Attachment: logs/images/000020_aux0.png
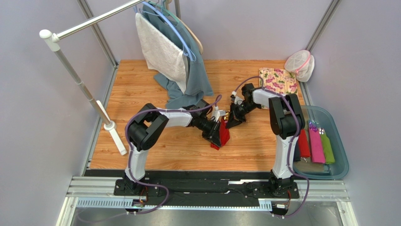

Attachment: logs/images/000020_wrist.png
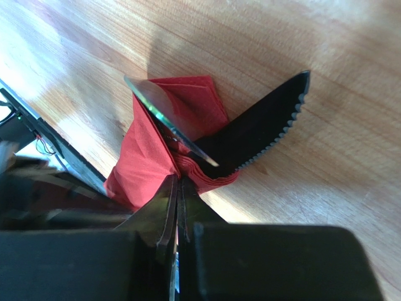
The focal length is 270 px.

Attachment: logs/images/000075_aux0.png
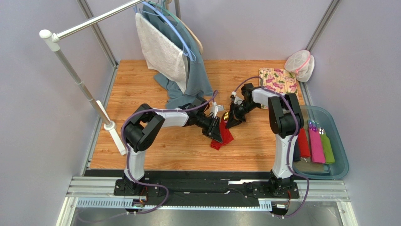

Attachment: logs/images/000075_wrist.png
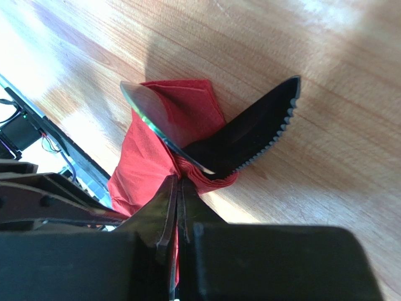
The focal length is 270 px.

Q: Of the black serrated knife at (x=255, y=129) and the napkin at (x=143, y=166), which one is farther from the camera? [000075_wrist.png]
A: napkin
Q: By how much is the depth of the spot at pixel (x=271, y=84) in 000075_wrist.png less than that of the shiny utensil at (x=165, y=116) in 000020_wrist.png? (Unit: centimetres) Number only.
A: 2.7
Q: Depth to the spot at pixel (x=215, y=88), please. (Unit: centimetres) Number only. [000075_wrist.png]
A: 8.5
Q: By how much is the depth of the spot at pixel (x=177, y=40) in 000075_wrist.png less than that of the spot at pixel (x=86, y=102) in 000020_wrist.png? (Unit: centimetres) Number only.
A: 11.6
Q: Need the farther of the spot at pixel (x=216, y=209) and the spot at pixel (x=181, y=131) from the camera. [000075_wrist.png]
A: spot at pixel (x=216, y=209)
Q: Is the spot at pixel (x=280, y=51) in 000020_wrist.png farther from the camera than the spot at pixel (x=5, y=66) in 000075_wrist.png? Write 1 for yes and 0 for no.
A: 0
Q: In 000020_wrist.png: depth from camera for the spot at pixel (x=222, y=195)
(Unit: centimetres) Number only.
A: 14.3
